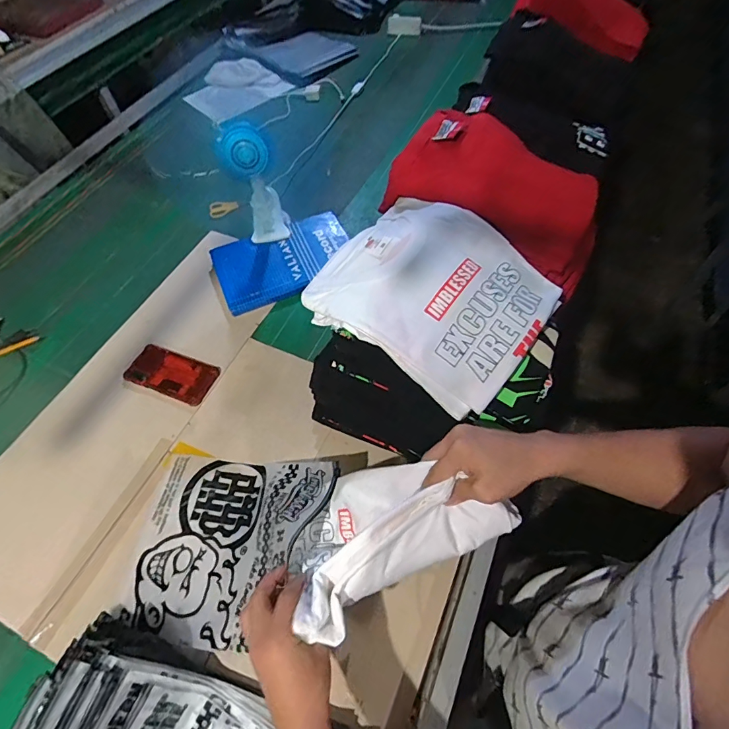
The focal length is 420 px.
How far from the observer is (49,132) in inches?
59.43

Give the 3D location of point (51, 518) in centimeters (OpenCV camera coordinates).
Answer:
(-48.3, 23.8, 65.0)

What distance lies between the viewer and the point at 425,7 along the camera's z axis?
144.2 cm

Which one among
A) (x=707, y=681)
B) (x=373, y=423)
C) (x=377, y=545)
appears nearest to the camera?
(x=707, y=681)

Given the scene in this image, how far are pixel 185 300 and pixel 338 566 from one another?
0.636m

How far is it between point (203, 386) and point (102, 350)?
0.214 metres

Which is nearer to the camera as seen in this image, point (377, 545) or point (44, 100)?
point (377, 545)

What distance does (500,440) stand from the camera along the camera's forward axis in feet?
1.397

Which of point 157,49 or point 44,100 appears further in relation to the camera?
point 157,49

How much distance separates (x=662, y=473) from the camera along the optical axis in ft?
1.364

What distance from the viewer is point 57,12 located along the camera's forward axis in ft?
5.074

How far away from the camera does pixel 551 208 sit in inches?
22.17

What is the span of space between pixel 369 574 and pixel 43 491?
0.569m

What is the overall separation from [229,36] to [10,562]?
1508 mm

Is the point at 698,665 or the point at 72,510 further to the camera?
the point at 72,510

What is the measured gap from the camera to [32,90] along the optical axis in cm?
146.2

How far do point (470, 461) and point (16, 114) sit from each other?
1.886m

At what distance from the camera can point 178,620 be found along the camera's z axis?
552 mm

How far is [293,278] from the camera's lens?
84.9cm

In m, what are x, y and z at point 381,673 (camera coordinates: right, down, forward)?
(0.022, 0.388, 0.529)

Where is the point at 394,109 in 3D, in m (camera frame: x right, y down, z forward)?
(0.081, -0.688, 1.134)

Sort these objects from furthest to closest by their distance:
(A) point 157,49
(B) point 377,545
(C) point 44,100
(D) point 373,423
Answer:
1. (A) point 157,49
2. (C) point 44,100
3. (D) point 373,423
4. (B) point 377,545

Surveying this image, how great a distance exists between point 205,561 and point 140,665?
0.141 m
